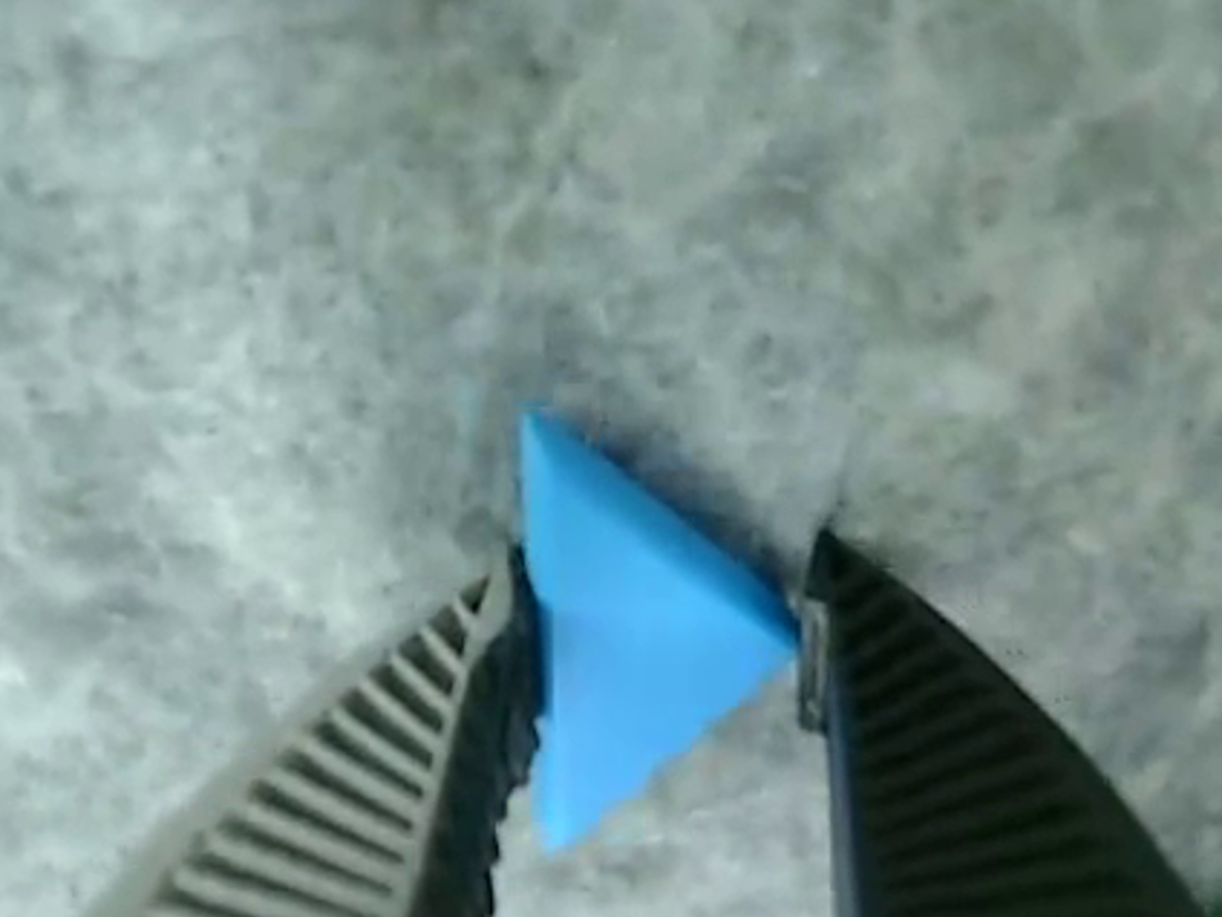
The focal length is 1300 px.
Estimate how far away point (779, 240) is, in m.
0.100
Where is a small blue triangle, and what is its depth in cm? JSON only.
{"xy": [632, 618], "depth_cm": 11.0}
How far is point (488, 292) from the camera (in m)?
0.100
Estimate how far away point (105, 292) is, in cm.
9.6
